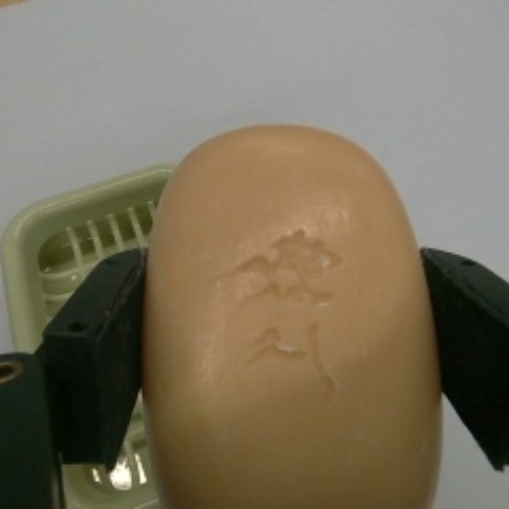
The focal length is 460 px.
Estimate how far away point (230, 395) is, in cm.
7.2
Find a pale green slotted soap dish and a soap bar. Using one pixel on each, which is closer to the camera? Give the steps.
Pale green slotted soap dish: pixel (90, 223), depth ≈ 18.9 cm
Soap bar: pixel (289, 357), depth ≈ 7.3 cm
Depths: 7.3 < 18.9
Closer: soap bar
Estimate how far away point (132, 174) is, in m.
0.186
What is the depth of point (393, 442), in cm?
7.3
